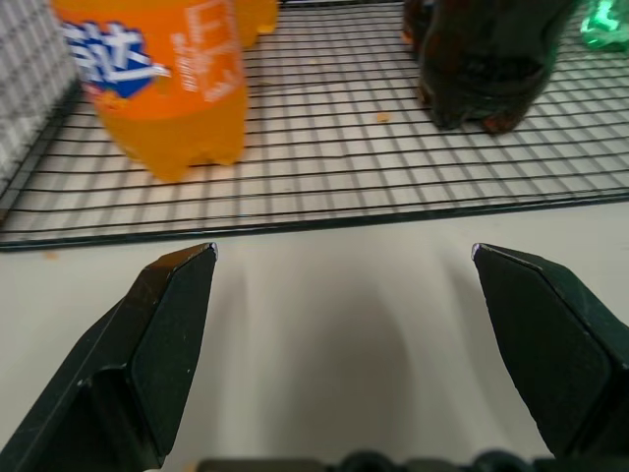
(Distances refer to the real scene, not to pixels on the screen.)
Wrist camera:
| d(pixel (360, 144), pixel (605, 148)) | 124 millimeters |
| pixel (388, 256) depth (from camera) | 153 millimeters |
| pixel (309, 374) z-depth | 119 millimeters |
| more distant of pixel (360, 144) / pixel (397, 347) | pixel (360, 144) |
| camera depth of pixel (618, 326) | 62 millimeters |
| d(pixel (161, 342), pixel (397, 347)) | 80 millimeters |
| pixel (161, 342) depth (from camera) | 69 millimeters |
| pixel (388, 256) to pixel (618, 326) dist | 94 millimeters |
